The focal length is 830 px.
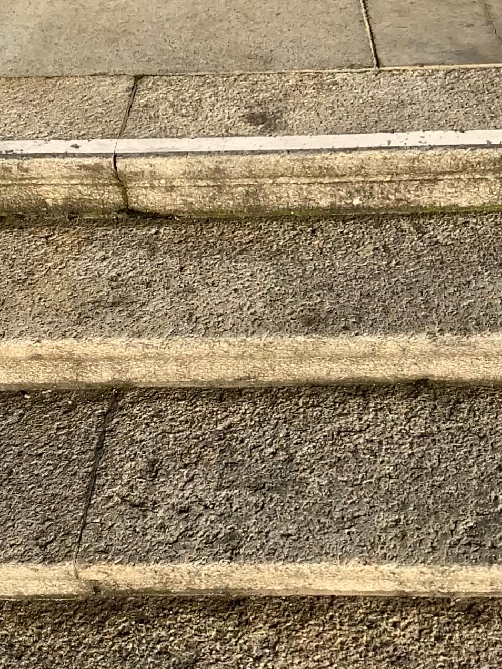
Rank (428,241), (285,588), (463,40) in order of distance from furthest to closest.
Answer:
(463,40) > (428,241) > (285,588)

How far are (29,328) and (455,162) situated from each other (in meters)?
0.76

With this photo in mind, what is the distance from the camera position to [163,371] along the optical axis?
4.28 ft

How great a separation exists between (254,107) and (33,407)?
0.68 metres

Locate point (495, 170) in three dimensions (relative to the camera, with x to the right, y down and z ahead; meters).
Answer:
(0.42, -0.28, 1.44)

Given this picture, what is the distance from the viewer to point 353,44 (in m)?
1.79

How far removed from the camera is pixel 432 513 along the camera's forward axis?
1.16 metres

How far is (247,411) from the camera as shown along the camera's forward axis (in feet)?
4.36

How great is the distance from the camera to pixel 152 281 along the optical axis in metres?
1.39

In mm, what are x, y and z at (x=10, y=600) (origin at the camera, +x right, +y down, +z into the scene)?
(-356, 394, 1238)

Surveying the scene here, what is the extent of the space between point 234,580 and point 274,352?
13.5 inches

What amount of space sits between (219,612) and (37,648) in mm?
259

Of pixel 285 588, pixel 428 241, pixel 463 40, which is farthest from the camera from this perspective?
pixel 463 40

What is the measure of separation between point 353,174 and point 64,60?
0.74 m

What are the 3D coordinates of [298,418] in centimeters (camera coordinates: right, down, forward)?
(7, 13, 131)

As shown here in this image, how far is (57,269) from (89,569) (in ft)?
1.75

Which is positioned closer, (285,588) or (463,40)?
(285,588)

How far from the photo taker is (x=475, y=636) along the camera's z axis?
1.16 metres

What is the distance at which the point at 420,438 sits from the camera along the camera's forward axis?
49.9 inches

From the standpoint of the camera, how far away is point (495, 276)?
136cm

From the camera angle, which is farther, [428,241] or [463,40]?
[463,40]

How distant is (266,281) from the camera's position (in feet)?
4.51
